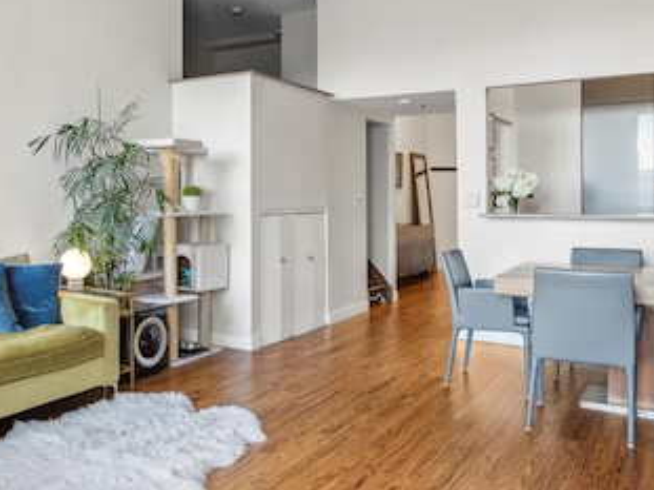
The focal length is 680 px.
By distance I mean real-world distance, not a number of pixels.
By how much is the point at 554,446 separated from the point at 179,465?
1.86 meters

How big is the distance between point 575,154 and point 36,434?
574 centimetres

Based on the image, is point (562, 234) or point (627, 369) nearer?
point (627, 369)

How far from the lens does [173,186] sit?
5092 mm

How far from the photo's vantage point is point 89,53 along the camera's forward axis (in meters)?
4.93

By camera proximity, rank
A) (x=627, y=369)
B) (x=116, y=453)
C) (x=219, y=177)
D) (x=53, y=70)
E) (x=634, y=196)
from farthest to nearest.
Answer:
1. (x=634, y=196)
2. (x=219, y=177)
3. (x=53, y=70)
4. (x=627, y=369)
5. (x=116, y=453)

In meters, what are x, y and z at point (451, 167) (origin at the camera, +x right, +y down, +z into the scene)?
(2.10, -1.39, 12.31)

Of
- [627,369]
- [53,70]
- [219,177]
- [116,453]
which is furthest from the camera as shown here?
[219,177]

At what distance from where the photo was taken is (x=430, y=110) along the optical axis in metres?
7.69

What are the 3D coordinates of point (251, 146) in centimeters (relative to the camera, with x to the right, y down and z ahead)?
(-63, -81, 545)

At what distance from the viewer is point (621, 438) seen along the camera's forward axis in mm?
3824

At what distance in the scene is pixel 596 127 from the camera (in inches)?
280

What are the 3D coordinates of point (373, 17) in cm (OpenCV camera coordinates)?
(42, -221, 657)

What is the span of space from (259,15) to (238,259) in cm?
367

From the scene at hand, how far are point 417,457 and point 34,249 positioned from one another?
288 centimetres

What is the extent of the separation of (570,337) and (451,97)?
3584mm

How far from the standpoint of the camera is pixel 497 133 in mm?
6792

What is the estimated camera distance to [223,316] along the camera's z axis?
5.65 meters

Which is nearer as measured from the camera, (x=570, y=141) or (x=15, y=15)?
(x=15, y=15)

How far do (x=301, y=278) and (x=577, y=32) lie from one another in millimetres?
3094

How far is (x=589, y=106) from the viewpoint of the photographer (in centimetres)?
713

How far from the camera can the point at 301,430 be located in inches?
145

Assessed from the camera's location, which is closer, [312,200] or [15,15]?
[15,15]
